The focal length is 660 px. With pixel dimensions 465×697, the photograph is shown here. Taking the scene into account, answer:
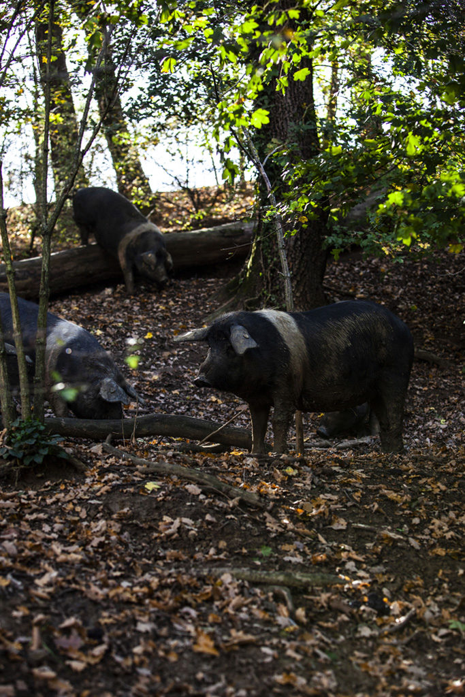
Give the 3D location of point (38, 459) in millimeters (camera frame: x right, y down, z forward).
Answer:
(-1776, 1019, 6039)

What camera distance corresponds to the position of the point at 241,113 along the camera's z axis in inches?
221

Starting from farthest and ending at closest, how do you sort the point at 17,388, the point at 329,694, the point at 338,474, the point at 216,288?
the point at 216,288 > the point at 17,388 > the point at 338,474 > the point at 329,694

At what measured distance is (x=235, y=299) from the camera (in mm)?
13961

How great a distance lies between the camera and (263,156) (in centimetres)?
1243

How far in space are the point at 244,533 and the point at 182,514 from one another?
55 centimetres

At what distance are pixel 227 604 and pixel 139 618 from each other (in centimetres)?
65

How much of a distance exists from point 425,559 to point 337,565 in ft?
2.75

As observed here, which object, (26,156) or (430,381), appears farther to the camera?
(26,156)

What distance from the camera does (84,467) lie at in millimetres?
6363

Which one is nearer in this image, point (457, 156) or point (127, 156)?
point (457, 156)

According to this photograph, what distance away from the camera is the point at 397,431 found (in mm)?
8703

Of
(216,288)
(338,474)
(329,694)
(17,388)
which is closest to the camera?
(329,694)

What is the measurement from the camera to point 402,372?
8.52 meters

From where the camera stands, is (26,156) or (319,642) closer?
(319,642)

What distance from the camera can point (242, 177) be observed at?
801 inches

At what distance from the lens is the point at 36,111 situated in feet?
45.9

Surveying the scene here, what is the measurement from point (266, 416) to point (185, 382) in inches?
147

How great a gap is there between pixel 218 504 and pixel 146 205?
13805 millimetres

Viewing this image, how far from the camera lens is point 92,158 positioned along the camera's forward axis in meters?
18.4

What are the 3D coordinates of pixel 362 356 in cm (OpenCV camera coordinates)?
(162, 10, 822)

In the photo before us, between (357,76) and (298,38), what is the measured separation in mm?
6298

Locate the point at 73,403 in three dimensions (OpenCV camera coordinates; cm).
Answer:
(-233, 81, 970)
